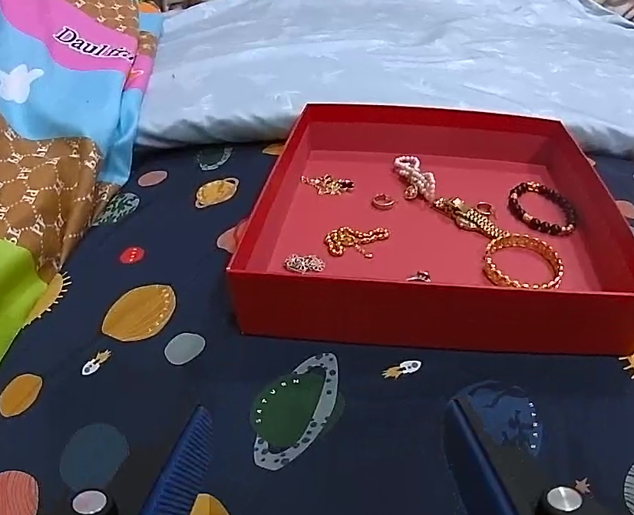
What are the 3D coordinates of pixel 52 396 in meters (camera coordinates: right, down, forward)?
(-0.156, 0.080, 0.238)

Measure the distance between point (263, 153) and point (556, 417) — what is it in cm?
34.7

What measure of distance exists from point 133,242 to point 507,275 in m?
0.28

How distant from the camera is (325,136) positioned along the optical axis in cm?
43.3

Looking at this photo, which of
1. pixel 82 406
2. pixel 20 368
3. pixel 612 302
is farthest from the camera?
pixel 20 368

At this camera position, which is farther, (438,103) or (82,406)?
(438,103)

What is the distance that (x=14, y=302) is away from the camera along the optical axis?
0.29 meters

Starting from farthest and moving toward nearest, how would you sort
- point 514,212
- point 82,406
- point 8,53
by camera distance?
1. point 8,53
2. point 514,212
3. point 82,406

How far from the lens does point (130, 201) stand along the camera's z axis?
0.41 m

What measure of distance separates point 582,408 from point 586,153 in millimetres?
330

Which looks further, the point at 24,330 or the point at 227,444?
the point at 24,330

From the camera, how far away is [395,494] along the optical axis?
0.626 ft

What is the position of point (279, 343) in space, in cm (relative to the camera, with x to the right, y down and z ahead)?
(-2.1, 4.9, 26.5)

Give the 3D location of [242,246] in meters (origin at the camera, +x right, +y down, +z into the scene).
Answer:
(-0.041, -0.006, 0.260)

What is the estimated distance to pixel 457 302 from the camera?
22.7cm

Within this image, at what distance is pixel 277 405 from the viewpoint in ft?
0.76

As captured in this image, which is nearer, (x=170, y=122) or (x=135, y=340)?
(x=135, y=340)

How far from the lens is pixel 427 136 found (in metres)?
0.42

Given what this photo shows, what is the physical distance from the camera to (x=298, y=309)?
24.8 cm

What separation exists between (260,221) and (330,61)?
1.138 ft

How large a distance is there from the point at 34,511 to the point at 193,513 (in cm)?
8.8

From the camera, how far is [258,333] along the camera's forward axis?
10.56 inches

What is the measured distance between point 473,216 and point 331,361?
0.544ft
